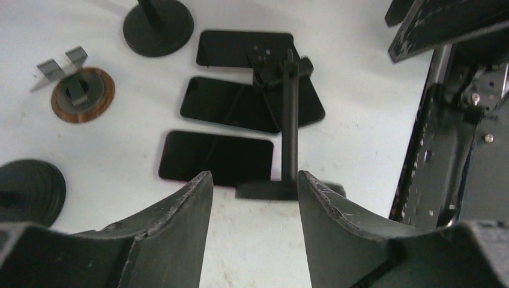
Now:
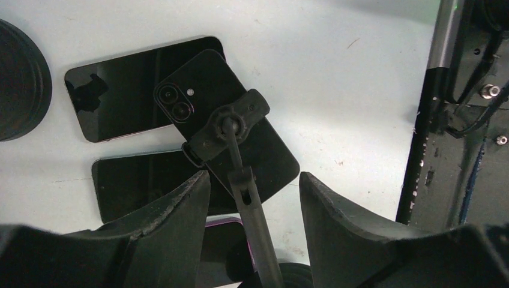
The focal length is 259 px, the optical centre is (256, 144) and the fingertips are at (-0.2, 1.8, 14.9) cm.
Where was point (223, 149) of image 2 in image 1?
[279, 81]
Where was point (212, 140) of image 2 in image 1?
[274, 73]
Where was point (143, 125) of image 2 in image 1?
[233, 64]
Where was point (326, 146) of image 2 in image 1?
[348, 111]
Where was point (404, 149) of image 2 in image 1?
[408, 127]
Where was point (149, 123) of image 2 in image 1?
[237, 63]
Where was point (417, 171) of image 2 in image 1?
[418, 148]
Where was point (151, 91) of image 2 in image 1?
[245, 45]
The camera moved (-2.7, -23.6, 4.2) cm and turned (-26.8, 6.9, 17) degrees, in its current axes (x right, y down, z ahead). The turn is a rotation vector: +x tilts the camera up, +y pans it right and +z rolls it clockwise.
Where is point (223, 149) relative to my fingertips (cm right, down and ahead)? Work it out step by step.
Match in image 1: (279, 81)
Lens distortion: small
Without the rotation = (279, 81) rotated by (26.8, -6.9, -17) degrees = (203, -76)
Disparity in y = -76 - 149 = -225 px
Pixels from centre = -76 - 144 = -220 px
Depth = (focal length × move down - pixels from centre × move ahead) / disparity = (259 × (-23.6) - (-220) × 4.2) / (-225) = (-6112.4 - (-924)) / (-225) = -5188.4 / (-225) = 23.1 cm
Right of the camera = (x - centre x) × depth / focal length = (223 - 256) × 23.1 / 259 = -2.9 cm
Down from the camera = (y - centre y) × depth / focal length = (149 - 144) × 23.1 / 259 = 0.4 cm
From the fingertips = (right, down, depth) - fingertips = (-2.9, 0.4, 23.1) - (-0.2, 1.8, 14.9) = (-2.7, -1.4, 8.2) cm
Would closing now pinch that exact spot? no
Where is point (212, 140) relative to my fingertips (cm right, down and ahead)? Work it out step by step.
Match in image 1: (274, 73)
Lens distortion: small
Without the rotation = (274, 73) rotated by (26.8, -6.9, -17) degrees = (193, -87)
Disparity in y = -87 - 140 = -227 px
Pixels from centre = -87 - 144 = -231 px
Depth = (focal length × move down - pixels from centre × move ahead) / disparity = (259 × (-23.6) - (-231) × 4.2) / (-227) = (-6112.4 - (-970.2)) / (-227) = -5142.2 / (-227) = 22.7 cm
Right of the camera = (x - centre x) × depth / focal length = (212 - 256) × 22.7 / 259 = -3.9 cm
Down from the camera = (y - centre y) × depth / focal length = (140 - 144) × 22.7 / 259 = -0.4 cm
From the fingertips = (right, down, depth) - fingertips = (-3.9, -0.4, 22.7) - (-0.2, 1.8, 14.9) = (-3.7, -2.2, 7.8) cm
Would closing now pinch that exact spot? no
